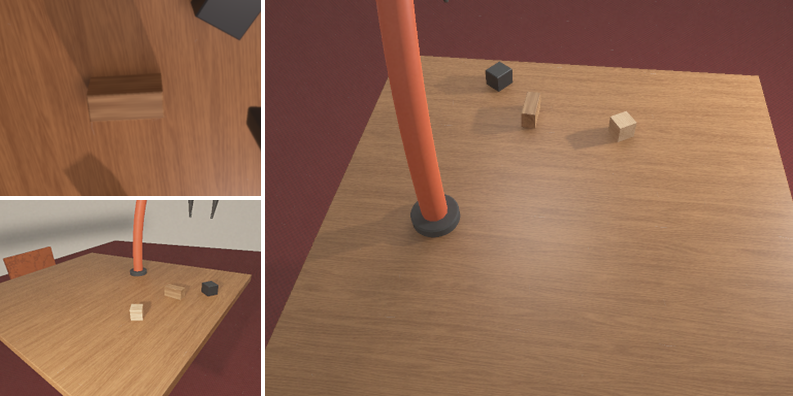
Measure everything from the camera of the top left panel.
Between the spot at pixel x=54, y=77 and the block at x=228, y=2, the one that comes first in depth is the block at x=228, y=2.
Checking the spot at pixel x=253, y=1 against the spot at pixel x=175, y=64, the one with less depth is the spot at pixel x=253, y=1.
The spot at pixel x=170, y=190 appears at a camera distance of 521 millimetres.
The camera is separated from the spot at pixel x=158, y=76 by 435 millimetres.
The depth of the spot at pixel x=250, y=80 is 443 millimetres.
Measured point to point, the block at x=228, y=2 and the spot at pixel x=253, y=1 are 21 millimetres apart.
